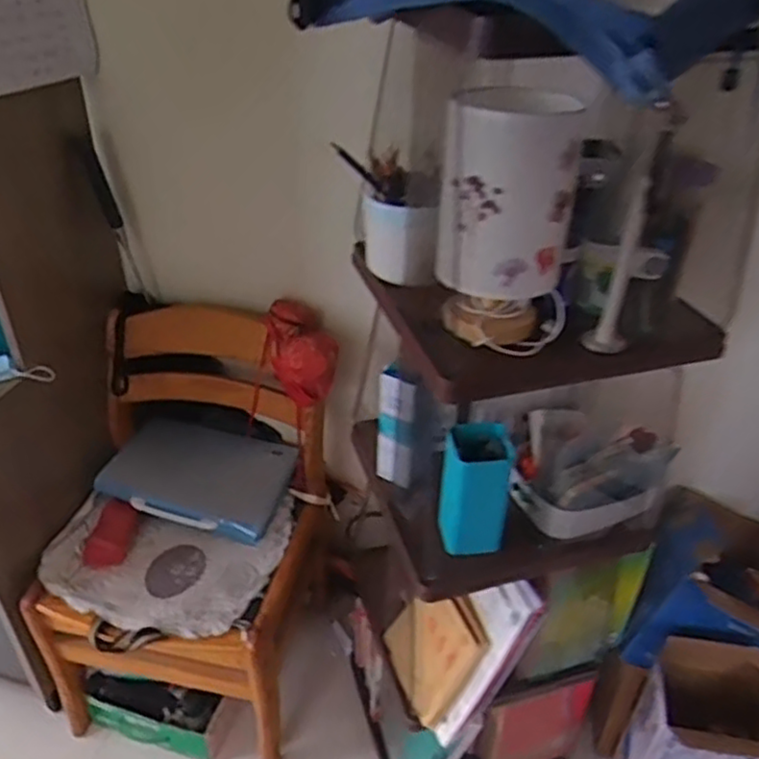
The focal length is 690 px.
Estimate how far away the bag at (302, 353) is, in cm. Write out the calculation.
Edges: (270, 306), (327, 394)
True size ≈ 19.3 cm
Size in pixels = √((327 − 270)² + (394 − 306)²) = 105 px
Distance = focal length × true size ÷ size in pixels = 690 × 19.3 ÷ 105 = 126.8 cm
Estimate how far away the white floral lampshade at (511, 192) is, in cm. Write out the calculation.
Edges: (517, 86), (496, 300)
True size ≈ 21.2 cm
Size in pixels = √((517 − 496)² + (300 − 86)²) = 215 px
Distance = focal length × true size ÷ size in pixels = 690 × 21.2 ÷ 215 = 68.0 cm
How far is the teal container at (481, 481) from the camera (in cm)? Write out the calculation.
Edges: (483, 422), (466, 556)
True size ≈ 17.9 cm
Size in pixels = √((483 − 466)² + (556 − 422)²) = 135 px
Distance = focal length × true size ÷ size in pixels = 690 × 17.9 ÷ 135 = 91.5 cm
